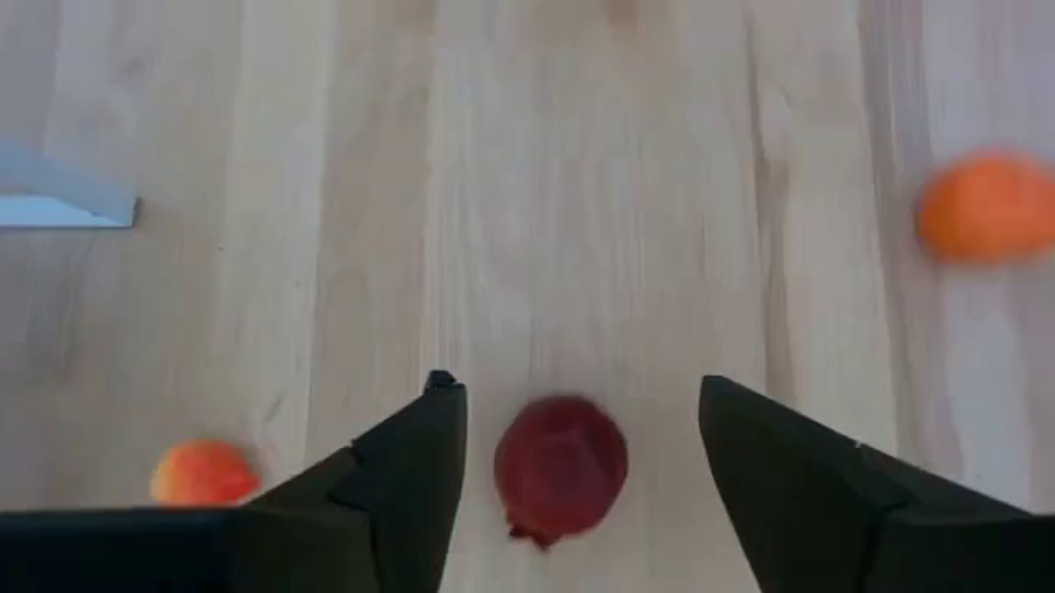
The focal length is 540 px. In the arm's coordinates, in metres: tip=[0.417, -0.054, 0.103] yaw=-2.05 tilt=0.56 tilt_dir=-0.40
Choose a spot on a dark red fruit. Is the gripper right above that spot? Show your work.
Dark red fruit: pixel (562, 447)
Spot straight below the gripper: (573, 403)
Offset right in the picture ≈ -0.004 m
Offset up in the picture ≈ -0.014 m
Picture right, in the arm's axes = (cos(yaw), sin(yaw)) = (cos(-2.05), sin(-2.05)) = (-0.461, -0.887)
Picture up, in the arm's axes = (-sin(yaw), cos(yaw)) = (0.887, -0.461)
Move = offset right * picture right + offset up * picture up = -0.004 * (-0.461, -0.887) + (-0.014) * (0.887, -0.461) = (-0.011, 0.010) m
New position = tip + move = (0.417, -0.054) + (-0.011, 0.010) = (0.406, -0.044) m
Distance to move = sqrt((-0.011)^2 + 0.010^2) = 0.015 m
Lined up (within 0.02 m)? 0.015 < 0.02, so yes
